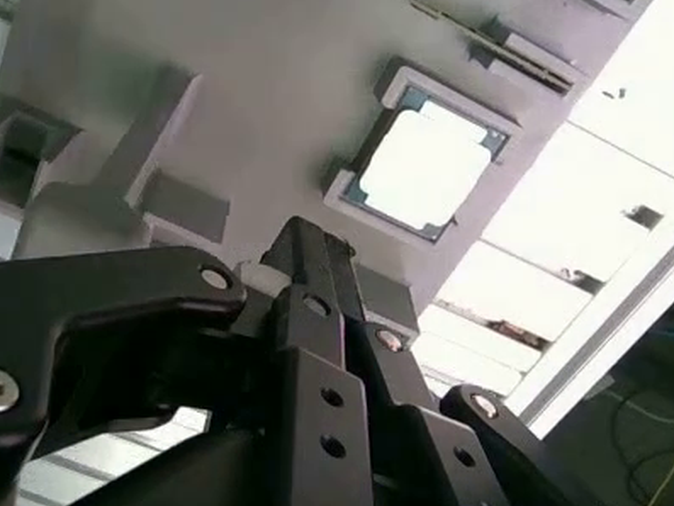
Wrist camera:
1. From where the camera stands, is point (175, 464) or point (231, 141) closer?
point (175, 464)
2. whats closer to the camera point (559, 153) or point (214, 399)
point (214, 399)
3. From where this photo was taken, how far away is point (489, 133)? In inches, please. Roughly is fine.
11
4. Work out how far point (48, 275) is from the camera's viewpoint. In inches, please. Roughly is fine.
4
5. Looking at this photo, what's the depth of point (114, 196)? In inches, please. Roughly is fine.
6
